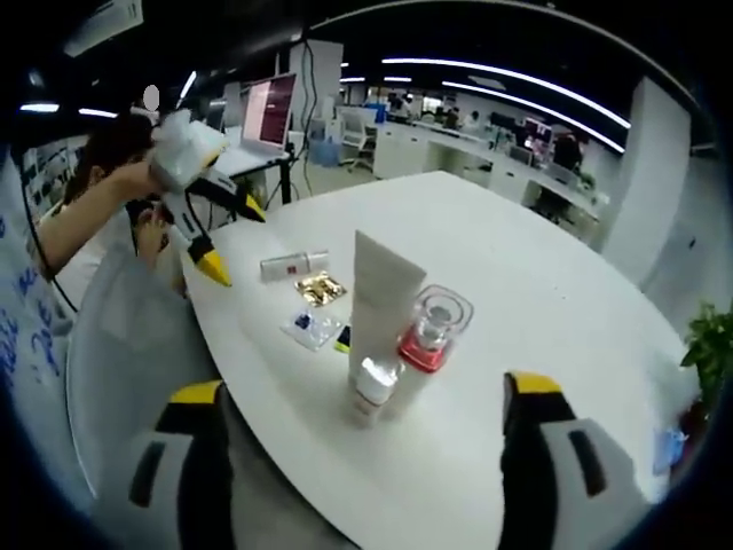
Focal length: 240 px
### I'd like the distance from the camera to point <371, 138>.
303.2 cm

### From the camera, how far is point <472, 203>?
77.8 cm

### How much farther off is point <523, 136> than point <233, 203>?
281.3 cm

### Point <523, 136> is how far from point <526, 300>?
447.1 cm

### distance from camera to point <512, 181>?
180.8 cm

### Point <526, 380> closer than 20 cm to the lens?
Yes

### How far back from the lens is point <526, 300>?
40.3 cm

